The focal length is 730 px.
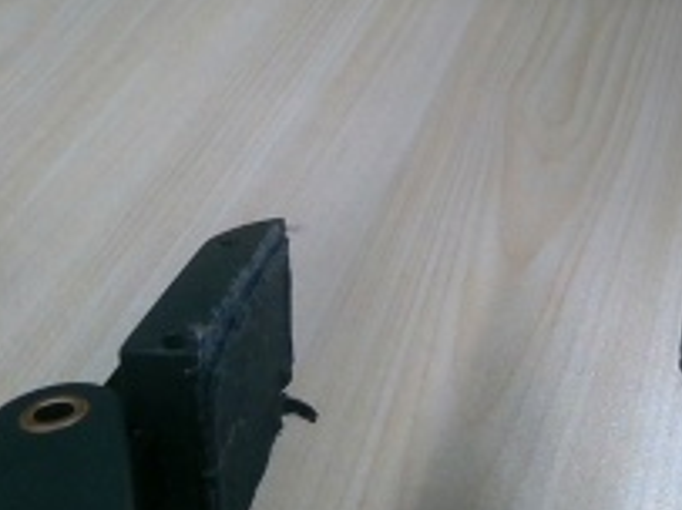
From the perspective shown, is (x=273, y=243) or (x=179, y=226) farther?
(x=179, y=226)

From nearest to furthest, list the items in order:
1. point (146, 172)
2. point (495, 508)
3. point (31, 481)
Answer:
point (31, 481) → point (495, 508) → point (146, 172)

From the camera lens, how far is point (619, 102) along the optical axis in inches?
8.22

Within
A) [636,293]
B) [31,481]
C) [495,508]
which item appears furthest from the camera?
[636,293]

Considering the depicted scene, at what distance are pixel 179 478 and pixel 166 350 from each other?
0.52 inches

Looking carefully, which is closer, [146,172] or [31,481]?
[31,481]

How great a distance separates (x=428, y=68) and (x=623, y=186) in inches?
2.66

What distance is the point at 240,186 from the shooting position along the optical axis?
7.42 inches

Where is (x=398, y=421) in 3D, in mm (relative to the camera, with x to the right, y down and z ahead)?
(12, 34, 152)

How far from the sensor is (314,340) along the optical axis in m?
0.163

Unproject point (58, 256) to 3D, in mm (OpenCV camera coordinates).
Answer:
(-64, 0, 176)

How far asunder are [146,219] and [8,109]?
0.055 metres

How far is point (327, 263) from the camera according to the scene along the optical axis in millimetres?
175

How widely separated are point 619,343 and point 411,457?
0.055 meters

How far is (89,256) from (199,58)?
72 mm

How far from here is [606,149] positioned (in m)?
0.198

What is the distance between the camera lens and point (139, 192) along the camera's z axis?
187 mm

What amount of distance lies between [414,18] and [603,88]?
2.50 inches

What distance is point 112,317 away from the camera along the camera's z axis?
167 mm

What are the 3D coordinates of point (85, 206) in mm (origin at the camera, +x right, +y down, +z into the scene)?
(-61, -12, 184)

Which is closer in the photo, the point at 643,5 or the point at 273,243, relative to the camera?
the point at 273,243

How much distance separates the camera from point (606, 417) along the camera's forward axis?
15.2 cm

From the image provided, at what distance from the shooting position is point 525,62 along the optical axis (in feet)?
0.717
